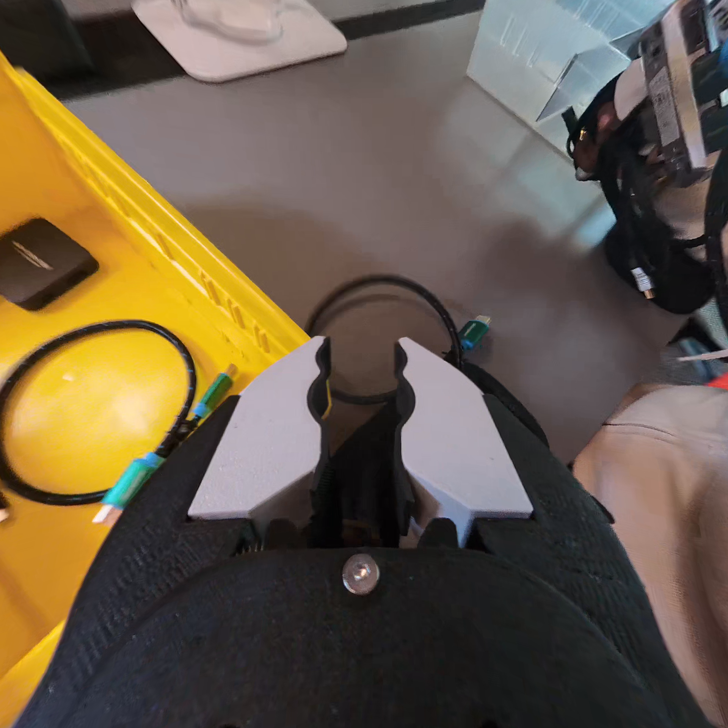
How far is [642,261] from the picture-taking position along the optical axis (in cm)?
30.9

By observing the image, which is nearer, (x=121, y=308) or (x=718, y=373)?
(x=121, y=308)

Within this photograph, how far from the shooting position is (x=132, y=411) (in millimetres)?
213

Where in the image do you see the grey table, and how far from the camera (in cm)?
[354,177], 33.6 cm

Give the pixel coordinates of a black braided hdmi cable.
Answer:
(394, 281)

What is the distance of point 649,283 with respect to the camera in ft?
1.009

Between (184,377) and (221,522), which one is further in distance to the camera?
(184,377)

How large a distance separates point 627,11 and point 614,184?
37.1 cm

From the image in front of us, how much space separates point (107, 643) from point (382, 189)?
378mm

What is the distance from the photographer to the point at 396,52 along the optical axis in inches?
17.27

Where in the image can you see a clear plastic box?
(532, 59)

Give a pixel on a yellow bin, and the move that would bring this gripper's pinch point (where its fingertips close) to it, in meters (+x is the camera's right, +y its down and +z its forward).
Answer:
(118, 197), offset (-0.154, -0.095, 0.048)

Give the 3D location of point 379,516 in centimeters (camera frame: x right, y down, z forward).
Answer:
(1.0, 10.0, 20.1)

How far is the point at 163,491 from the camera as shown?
0.217 feet

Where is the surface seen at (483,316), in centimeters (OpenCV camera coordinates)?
(10.8, -4.3, 27.8)

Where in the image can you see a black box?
[39,264]

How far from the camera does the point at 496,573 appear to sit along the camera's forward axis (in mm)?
49

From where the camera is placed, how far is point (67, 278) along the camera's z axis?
9.07 inches

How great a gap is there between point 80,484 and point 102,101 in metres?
0.379

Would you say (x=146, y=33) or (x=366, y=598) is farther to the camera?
(x=146, y=33)

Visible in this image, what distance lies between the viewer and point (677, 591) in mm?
211

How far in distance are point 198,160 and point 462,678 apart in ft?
1.332
